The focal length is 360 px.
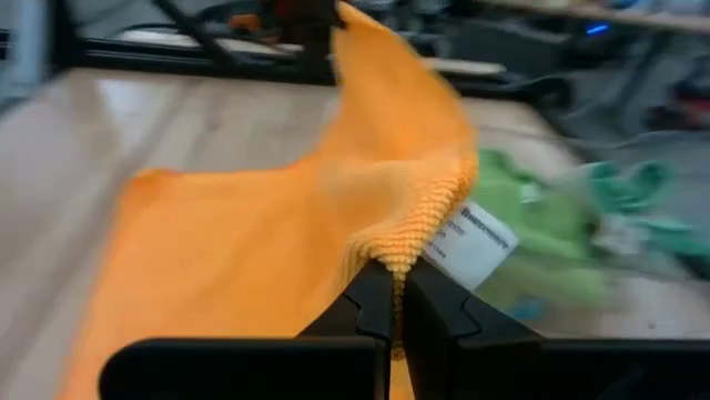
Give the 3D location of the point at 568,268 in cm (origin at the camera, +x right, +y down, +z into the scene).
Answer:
(14.5, 4.5, 24.5)

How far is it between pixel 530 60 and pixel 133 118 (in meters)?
1.872

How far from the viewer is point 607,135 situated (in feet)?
8.183

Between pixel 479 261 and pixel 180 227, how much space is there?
0.930 ft

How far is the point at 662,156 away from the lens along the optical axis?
234.4 cm

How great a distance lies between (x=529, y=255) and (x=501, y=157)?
119 millimetres

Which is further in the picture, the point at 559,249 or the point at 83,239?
the point at 83,239

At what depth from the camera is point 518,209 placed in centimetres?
30.3

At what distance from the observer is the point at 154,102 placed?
47.5cm

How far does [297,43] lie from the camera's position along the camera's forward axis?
21.97 inches

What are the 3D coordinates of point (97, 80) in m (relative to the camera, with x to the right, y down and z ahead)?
(-0.369, -0.173, 0.504)

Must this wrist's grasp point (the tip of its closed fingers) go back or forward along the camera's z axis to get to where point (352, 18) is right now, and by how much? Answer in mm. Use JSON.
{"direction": "forward", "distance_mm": 132}

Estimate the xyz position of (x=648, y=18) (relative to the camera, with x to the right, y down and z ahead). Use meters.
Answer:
(1.681, -1.062, 2.053)

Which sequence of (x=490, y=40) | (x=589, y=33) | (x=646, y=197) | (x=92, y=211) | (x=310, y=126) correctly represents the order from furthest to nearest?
(x=589, y=33)
(x=490, y=40)
(x=310, y=126)
(x=92, y=211)
(x=646, y=197)

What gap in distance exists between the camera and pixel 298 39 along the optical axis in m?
0.545

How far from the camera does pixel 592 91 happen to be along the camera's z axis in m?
2.782

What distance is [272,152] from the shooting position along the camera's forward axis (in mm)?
418

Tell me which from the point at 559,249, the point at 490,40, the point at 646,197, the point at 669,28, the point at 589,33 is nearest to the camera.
the point at 559,249

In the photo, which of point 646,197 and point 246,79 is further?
point 246,79

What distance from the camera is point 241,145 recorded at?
1.386 feet

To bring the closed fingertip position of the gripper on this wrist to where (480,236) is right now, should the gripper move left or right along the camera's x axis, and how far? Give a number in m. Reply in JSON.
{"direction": "right", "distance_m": 0.027}

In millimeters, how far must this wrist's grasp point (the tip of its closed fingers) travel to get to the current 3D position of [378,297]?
37

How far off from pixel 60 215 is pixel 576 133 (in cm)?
62.1

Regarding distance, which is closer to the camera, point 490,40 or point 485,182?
point 485,182

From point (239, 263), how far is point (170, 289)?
52 mm

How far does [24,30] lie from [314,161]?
0.411 m

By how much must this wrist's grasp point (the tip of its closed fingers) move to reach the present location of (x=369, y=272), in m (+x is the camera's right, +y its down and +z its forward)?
(-0.008, -0.002, -0.023)
